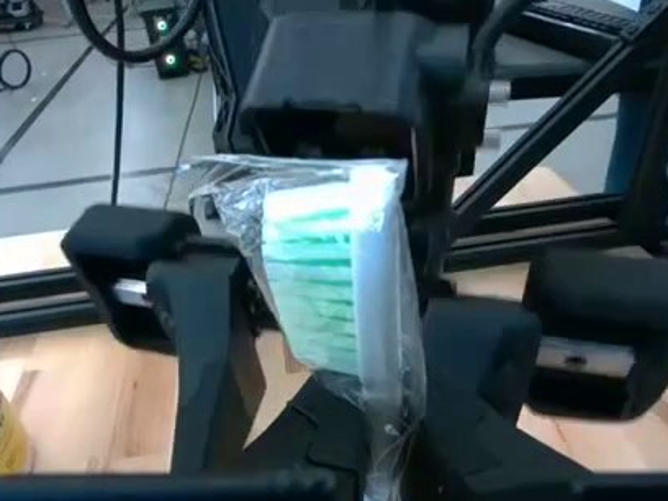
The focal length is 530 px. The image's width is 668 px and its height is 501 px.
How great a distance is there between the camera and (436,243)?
156mm

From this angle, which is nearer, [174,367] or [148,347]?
[148,347]

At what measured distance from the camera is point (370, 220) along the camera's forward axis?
7.9 centimetres

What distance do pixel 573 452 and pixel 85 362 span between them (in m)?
0.446

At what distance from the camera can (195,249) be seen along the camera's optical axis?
0.185 metres

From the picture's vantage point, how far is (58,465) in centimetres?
41.3

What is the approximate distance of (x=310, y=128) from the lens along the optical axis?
0.148 m

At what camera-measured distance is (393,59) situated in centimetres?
14.6

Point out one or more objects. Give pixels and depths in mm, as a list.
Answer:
- wrapped toothbrush (344,282): 81 mm

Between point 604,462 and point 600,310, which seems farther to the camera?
point 604,462

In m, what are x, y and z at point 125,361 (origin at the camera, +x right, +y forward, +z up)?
(-0.207, 0.517, -0.110)

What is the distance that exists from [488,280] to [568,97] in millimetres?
206

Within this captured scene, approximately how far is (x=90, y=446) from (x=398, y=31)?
419 mm

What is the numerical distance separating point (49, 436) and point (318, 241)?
0.459 metres

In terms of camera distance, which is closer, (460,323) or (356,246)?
(356,246)

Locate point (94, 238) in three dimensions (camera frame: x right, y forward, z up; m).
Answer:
(-0.082, 0.179, 0.004)

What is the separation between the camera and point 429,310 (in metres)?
0.149

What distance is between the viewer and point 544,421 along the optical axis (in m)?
0.423
